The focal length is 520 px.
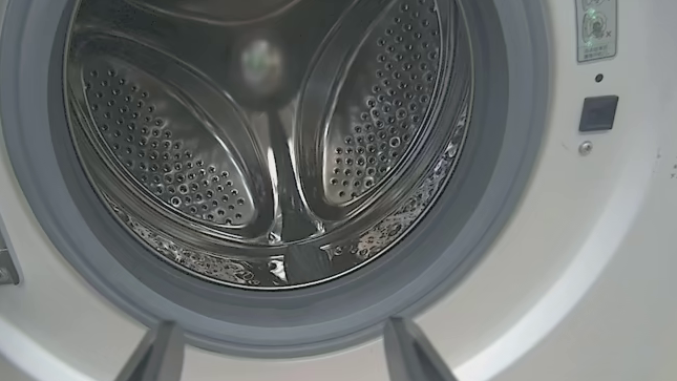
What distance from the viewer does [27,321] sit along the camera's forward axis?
1.025 ft

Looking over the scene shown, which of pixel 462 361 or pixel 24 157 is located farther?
pixel 462 361

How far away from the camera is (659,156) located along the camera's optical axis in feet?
1.070

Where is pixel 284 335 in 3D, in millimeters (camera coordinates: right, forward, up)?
(-37, 353, -103)

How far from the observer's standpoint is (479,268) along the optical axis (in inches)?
14.06

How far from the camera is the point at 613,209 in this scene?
0.347 meters

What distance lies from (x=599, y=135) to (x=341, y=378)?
0.234 m

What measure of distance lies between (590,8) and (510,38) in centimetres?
4.6

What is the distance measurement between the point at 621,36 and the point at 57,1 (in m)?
0.301

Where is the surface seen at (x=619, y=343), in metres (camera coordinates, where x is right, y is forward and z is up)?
(0.200, 0.381, -0.111)

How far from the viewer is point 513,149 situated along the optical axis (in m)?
0.324

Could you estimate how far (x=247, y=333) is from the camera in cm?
34.9

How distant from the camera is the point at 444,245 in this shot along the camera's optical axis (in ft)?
1.144

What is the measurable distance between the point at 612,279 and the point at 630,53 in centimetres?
14.3

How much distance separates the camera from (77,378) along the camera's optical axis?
0.331 meters

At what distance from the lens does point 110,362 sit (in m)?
0.339

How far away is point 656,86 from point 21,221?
14.84 inches

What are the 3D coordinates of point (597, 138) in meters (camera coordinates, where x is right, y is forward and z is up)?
(0.155, 0.333, 0.030)
